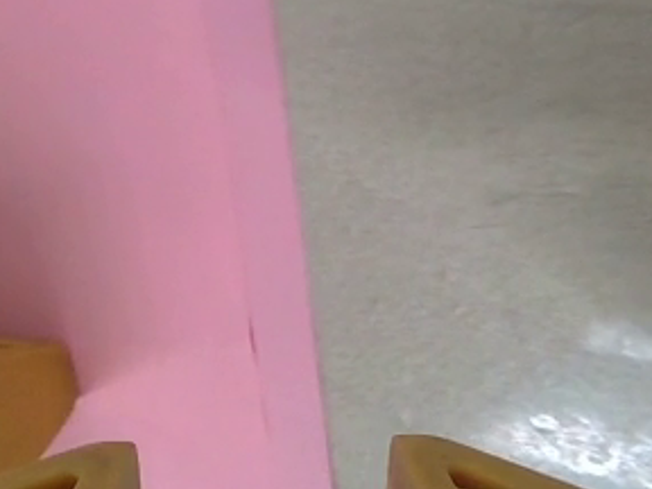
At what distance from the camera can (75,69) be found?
17.6cm

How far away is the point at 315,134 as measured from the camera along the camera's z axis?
0.459 feet

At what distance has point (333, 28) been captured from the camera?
13.1cm

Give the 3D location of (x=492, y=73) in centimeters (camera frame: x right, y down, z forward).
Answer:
(2.2, -2.2, 11.7)

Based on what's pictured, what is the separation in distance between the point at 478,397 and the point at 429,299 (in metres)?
0.016

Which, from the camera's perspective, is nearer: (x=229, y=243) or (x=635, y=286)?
(x=635, y=286)

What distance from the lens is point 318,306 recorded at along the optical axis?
0.495 ft

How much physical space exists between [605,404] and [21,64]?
131 millimetres

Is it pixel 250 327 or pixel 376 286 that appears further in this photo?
pixel 250 327

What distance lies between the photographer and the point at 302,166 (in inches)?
5.66

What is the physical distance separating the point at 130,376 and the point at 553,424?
97 mm

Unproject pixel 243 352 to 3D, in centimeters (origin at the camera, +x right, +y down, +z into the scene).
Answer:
(-1.6, 2.0, 16.7)

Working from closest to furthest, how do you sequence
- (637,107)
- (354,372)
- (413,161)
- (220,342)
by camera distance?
(637,107)
(413,161)
(354,372)
(220,342)

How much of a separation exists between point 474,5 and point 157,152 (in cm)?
7.4

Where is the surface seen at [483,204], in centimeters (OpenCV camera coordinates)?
(2.1, -0.6, 12.4)

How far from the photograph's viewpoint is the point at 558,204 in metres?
0.117

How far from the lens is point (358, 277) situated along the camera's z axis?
0.143m

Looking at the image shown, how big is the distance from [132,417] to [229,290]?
4.9 centimetres

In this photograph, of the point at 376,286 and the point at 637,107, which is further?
the point at 376,286

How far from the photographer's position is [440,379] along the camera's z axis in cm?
13.8

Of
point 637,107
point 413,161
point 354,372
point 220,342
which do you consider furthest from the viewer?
point 220,342

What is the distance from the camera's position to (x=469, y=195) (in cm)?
12.5
